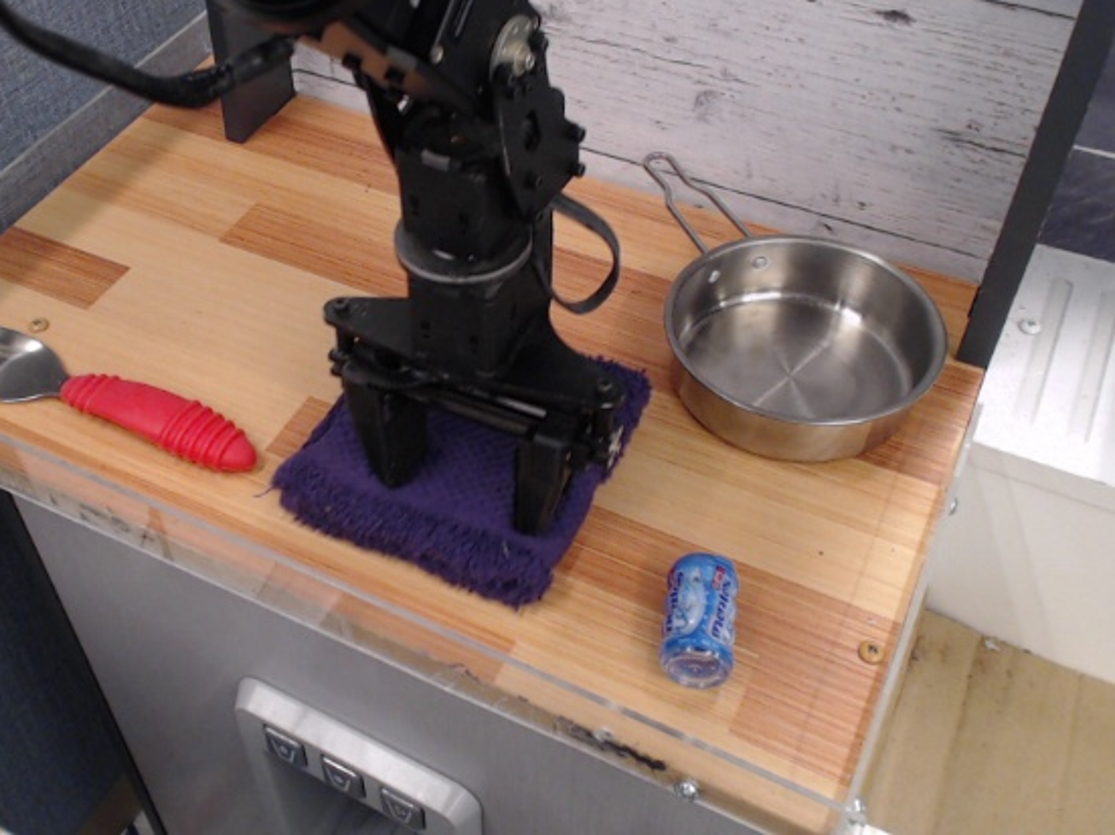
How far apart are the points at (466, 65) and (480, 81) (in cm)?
0.9
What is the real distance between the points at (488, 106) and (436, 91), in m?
0.018
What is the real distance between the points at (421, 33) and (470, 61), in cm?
1.6
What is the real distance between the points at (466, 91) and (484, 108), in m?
0.012
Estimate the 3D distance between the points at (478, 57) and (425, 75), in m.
0.019
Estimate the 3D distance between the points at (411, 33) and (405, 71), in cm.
0.9
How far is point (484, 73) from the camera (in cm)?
28.8
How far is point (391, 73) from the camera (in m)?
0.283
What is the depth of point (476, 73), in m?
0.285
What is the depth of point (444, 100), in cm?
29.0
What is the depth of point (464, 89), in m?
0.285
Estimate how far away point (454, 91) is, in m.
0.281
